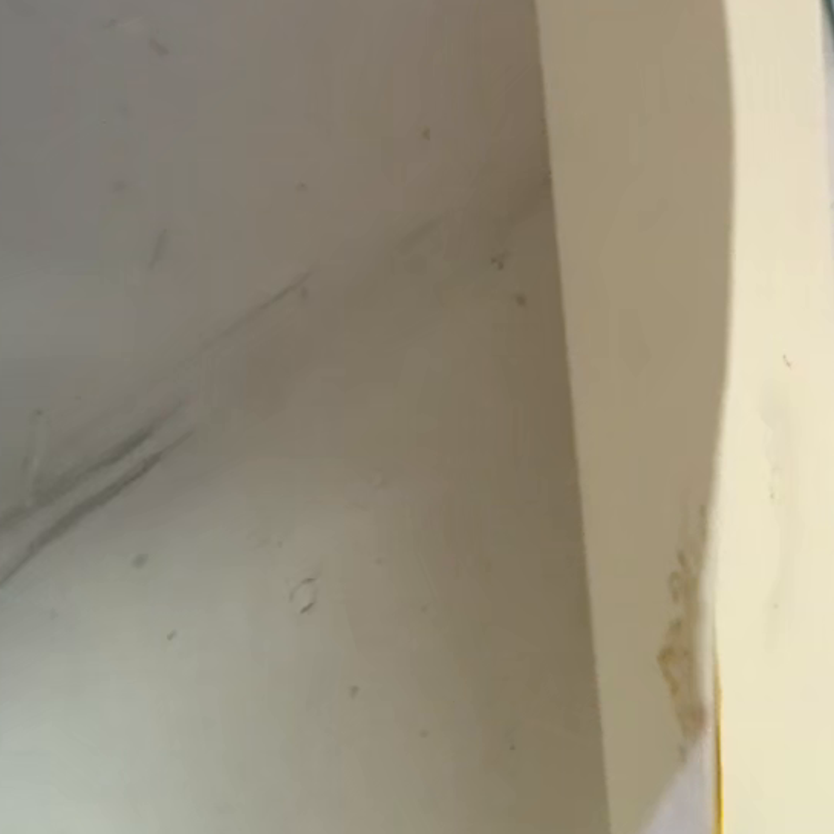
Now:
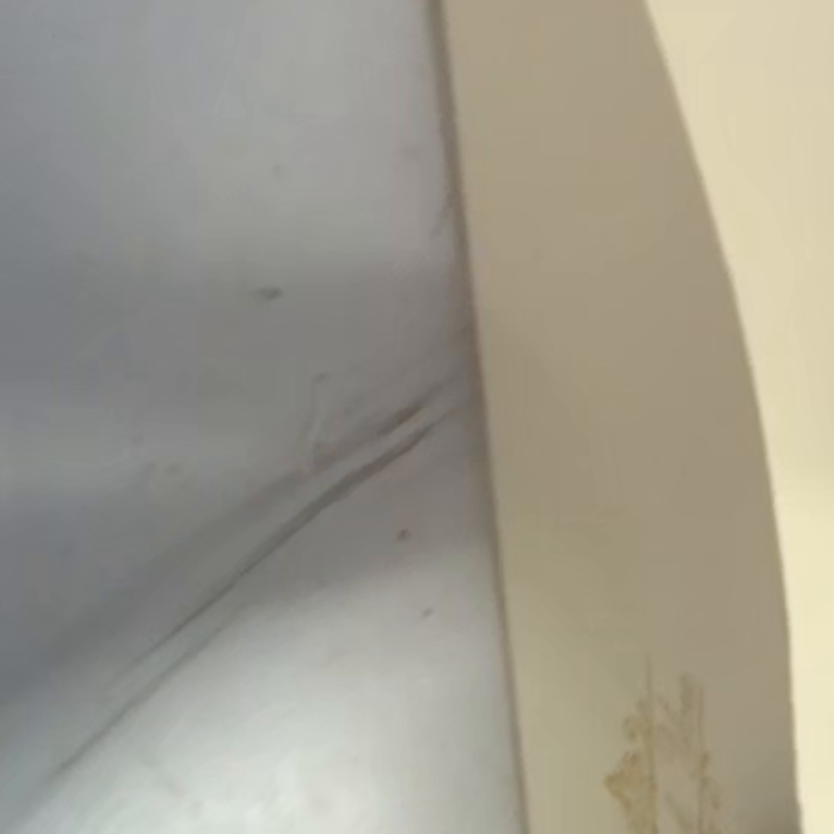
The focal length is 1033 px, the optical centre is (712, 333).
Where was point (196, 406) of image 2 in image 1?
out of view
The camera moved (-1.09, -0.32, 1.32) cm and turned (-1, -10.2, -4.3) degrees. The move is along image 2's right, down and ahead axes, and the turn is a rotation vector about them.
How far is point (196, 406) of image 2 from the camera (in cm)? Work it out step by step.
Same point in image 1: out of view, so can't triangulate
Estimated depth ≈ 10.5 cm
